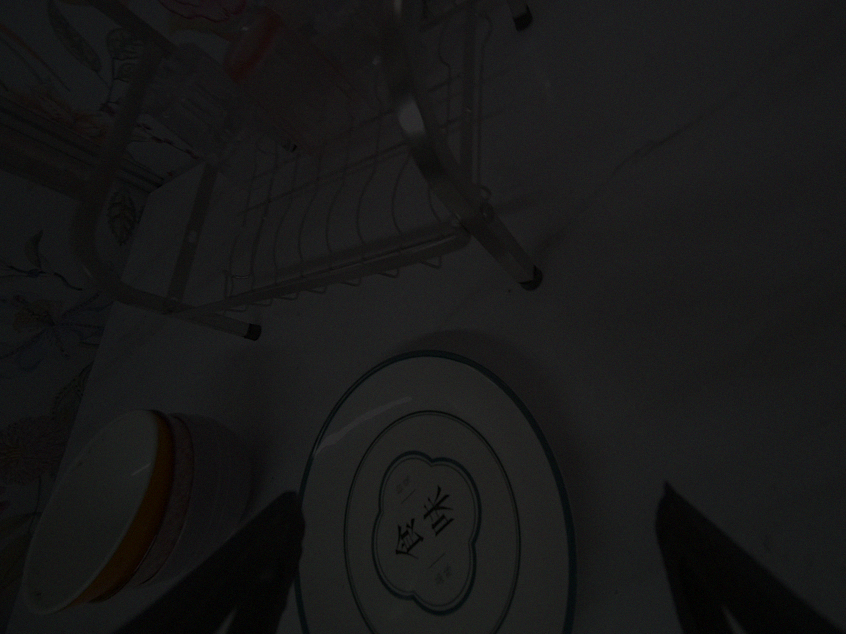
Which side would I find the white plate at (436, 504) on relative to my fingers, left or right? The white plate at (436, 504) lies to the gripper's left.
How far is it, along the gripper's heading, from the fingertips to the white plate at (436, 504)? The fingertips would come level with the white plate at (436, 504) after a forward move of 9.3 cm.
